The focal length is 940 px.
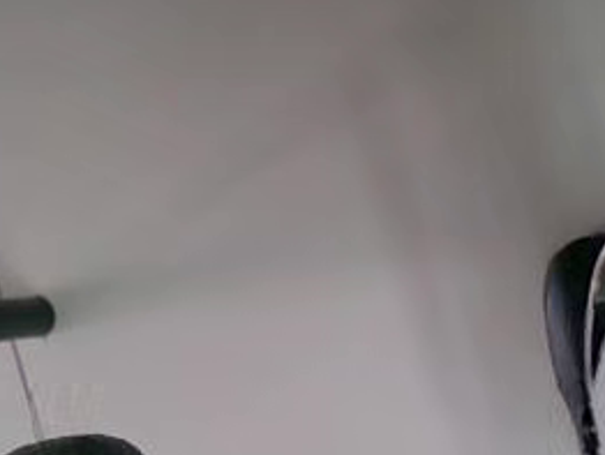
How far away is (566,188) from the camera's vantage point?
23.20 inches

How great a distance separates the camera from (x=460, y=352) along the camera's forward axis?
61.0 cm

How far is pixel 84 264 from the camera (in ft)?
2.25

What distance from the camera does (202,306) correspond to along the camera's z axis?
659 mm

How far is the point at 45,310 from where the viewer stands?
68.7cm

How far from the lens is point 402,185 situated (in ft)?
2.02

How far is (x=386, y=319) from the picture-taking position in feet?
2.04

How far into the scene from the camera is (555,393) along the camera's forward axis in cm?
59.7

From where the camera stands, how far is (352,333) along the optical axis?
0.63m
